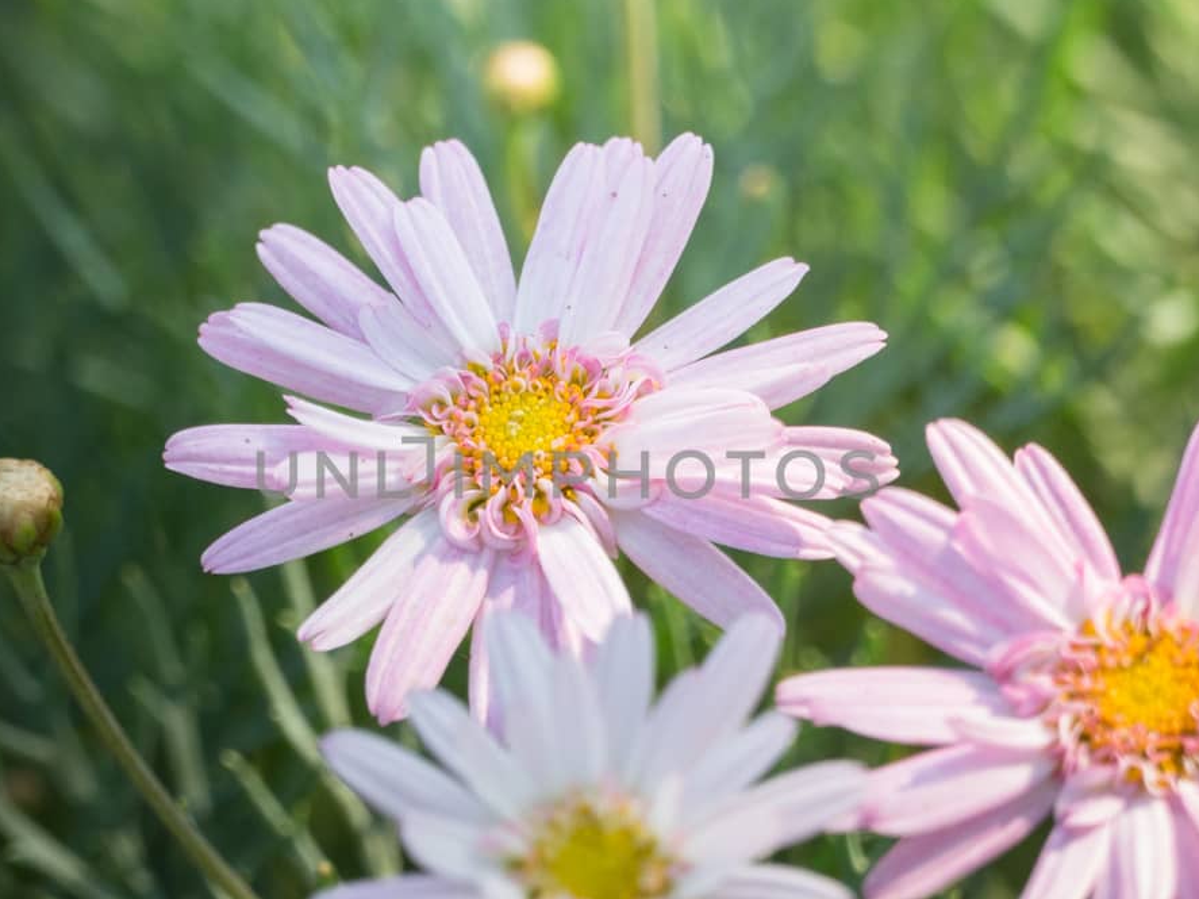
Wider than 2 cm? I mean the pink daisy flower at (x=522, y=417). Return a boolean.
Answer:
True
What's the distance from my viewpoint to the yellow disc floret at (x=1152, y=691)? Use centimeters.
Answer:
17.9 cm
